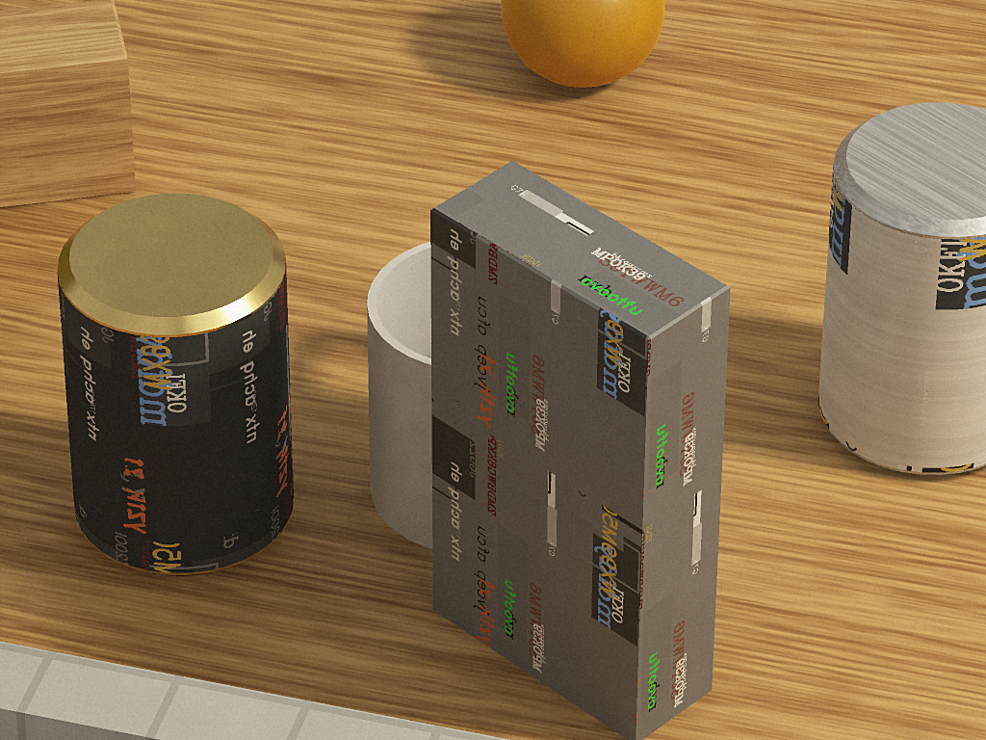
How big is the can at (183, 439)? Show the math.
Actual size ~ 12.7 cm
Endpoints: (166, 193), (193, 574)
Apparent size = sqrt((193 - 166)**2 + (574 - 193)**2) = 382 px
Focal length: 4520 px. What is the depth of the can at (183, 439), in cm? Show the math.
Depth = focal length * actual size / apparent size = 4520 * 12.7 / 382 = 150.3 cm
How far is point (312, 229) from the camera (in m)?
1.655
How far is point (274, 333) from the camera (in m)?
1.464
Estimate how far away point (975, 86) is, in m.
1.727
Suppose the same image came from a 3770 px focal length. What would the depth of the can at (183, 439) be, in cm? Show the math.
Depth = focal length * actual size / apparent size = 3770 * 12.7 / 382 = 125.3 cm
